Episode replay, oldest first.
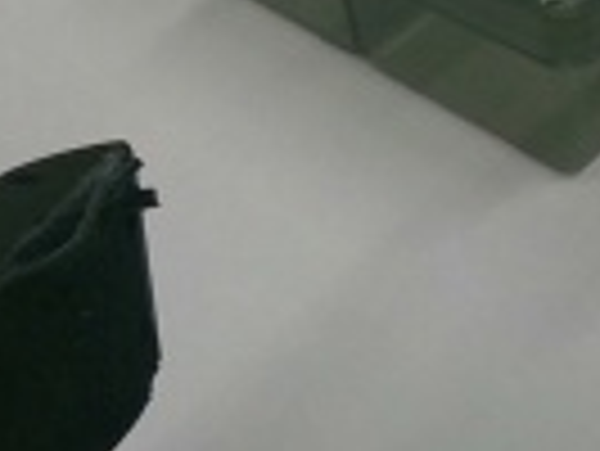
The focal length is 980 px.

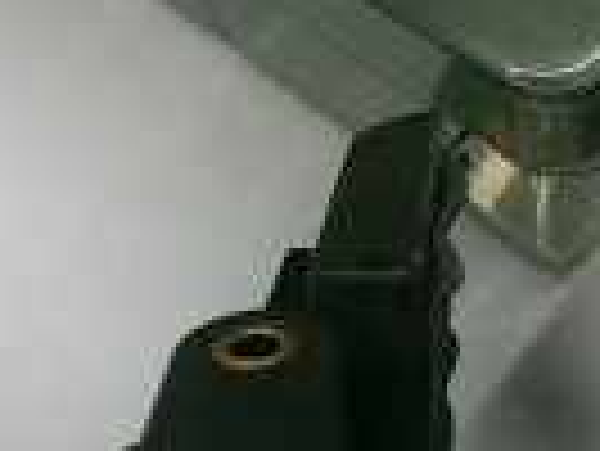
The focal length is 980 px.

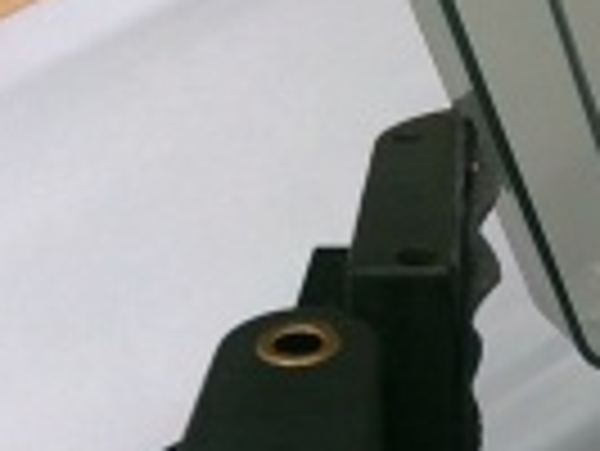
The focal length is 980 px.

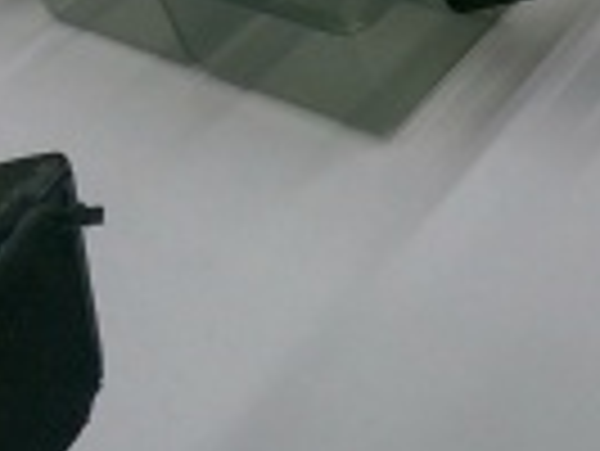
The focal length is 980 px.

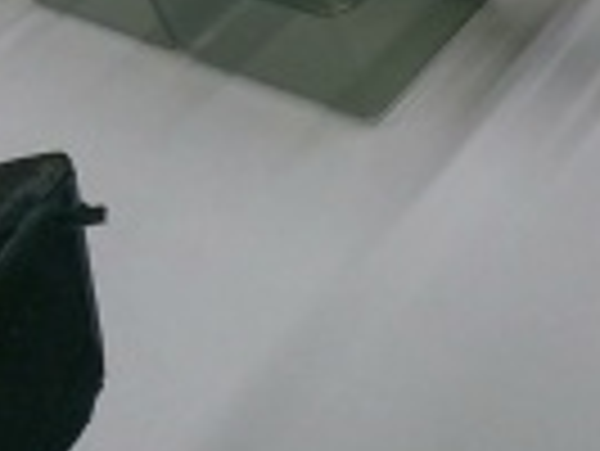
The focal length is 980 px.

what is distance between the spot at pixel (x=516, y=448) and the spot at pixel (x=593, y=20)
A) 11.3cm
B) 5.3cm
A)
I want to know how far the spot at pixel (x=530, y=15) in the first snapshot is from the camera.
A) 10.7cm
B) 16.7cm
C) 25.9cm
B)
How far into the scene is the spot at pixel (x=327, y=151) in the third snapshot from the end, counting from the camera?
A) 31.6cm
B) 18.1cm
B)
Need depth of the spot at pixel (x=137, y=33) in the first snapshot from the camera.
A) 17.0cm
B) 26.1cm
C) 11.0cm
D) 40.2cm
B)
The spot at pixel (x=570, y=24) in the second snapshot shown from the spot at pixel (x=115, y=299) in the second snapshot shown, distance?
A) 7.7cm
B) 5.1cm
A)
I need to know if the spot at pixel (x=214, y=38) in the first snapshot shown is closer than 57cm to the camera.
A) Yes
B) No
A)
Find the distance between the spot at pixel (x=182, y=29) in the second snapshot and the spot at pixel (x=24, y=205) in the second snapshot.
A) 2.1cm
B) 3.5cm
B)
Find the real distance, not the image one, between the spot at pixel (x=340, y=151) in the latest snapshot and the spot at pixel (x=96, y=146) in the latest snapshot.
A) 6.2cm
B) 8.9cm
A)
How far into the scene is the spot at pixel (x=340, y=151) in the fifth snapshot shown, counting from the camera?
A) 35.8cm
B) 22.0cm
B)
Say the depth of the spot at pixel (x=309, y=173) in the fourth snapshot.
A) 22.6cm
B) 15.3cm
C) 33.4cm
A)
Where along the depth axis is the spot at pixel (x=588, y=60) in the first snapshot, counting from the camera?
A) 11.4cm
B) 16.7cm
B)
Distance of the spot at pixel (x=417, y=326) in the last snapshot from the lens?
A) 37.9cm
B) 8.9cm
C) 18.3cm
C)
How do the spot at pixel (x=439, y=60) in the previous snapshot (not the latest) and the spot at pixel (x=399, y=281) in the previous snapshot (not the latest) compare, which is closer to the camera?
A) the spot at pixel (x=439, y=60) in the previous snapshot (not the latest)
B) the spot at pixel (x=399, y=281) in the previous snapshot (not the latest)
B)
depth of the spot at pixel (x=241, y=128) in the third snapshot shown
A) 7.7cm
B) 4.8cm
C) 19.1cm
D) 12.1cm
C)
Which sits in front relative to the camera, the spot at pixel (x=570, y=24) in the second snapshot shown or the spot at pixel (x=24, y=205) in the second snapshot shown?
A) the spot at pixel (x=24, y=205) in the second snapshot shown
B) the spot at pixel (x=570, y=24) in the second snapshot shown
B)
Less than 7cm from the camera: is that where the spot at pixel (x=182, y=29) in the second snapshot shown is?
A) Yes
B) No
B)
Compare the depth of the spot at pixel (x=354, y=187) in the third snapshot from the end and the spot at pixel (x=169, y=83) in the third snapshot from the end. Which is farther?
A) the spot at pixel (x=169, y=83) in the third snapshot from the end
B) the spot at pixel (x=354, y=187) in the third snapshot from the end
A)
